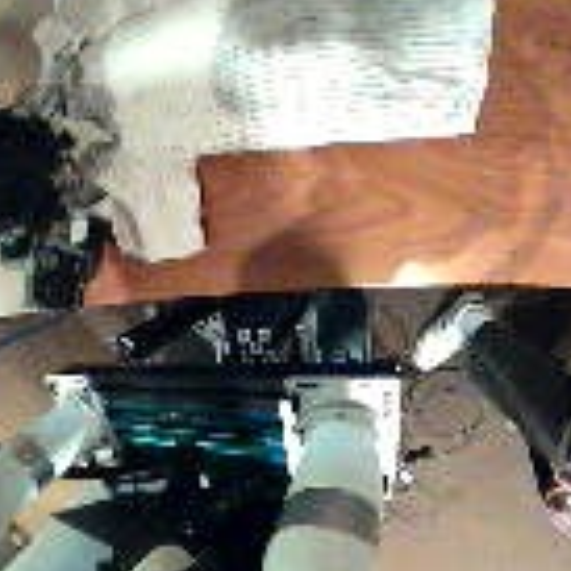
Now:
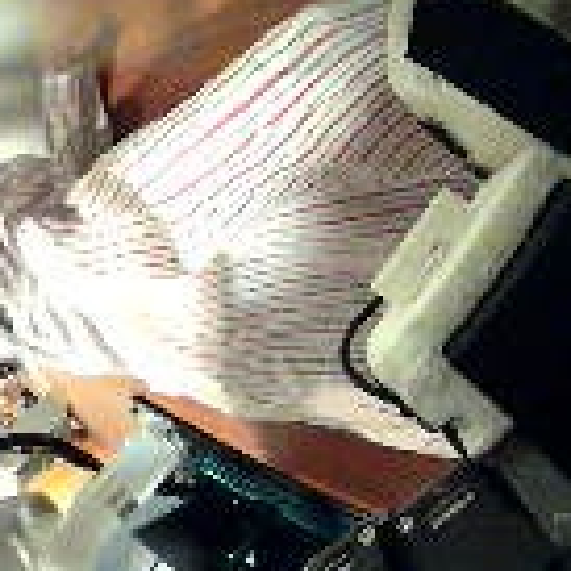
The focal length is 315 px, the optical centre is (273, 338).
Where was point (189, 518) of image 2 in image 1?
[116, 506]
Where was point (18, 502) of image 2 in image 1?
out of view
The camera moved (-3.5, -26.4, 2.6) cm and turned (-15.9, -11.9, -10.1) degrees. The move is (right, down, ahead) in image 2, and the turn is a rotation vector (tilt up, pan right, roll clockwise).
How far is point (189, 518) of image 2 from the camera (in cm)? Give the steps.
Same point in image 1: (116, 506)
Lens distortion: too large to triangulate
Estimated depth ≈ 58.2 cm
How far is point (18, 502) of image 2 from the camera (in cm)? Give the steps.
Same point in image 1: out of view, so can't triangulate
Estimated depth ≈ 39.7 cm
